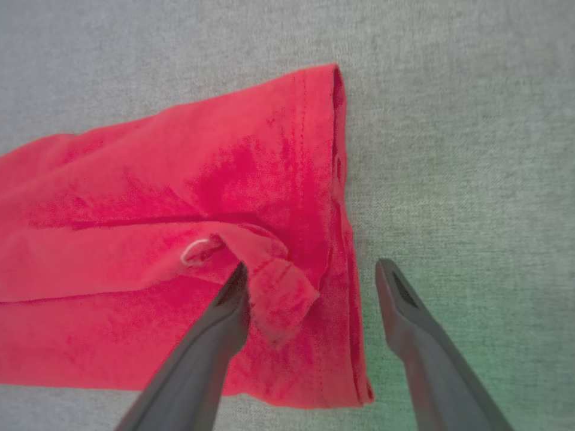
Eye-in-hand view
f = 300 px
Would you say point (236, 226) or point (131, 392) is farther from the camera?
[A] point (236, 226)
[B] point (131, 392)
B
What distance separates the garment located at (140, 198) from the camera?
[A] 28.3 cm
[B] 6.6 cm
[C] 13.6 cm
C
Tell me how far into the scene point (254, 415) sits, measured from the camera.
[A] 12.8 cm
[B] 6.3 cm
A
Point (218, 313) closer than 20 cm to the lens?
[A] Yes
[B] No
A
